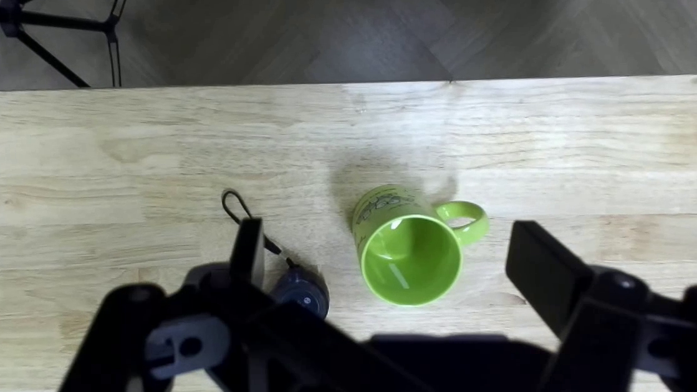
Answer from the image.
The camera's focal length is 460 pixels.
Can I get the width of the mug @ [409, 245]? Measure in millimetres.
I'd put it at 94 millimetres.
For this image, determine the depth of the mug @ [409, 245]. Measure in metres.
Roughly 0.474 metres from the viewpoint.
